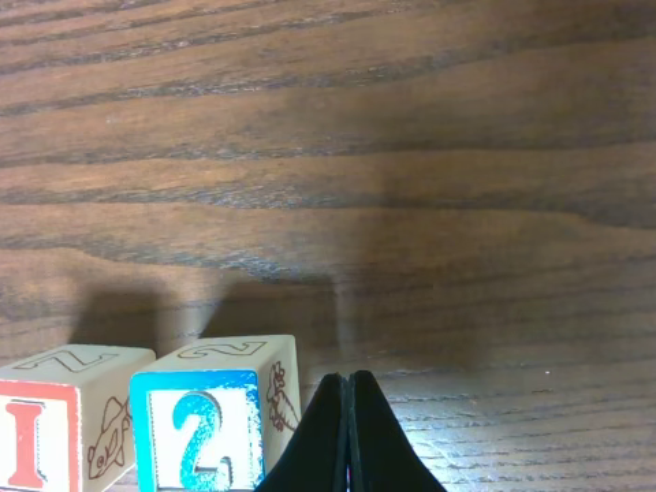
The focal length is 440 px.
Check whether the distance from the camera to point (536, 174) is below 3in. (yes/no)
No
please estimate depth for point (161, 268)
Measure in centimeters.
12.7cm
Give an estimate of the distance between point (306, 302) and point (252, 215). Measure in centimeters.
2.8cm
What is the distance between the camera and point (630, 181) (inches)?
4.1in
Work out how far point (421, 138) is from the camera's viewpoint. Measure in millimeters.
112mm
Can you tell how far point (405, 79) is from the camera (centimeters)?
11.3cm
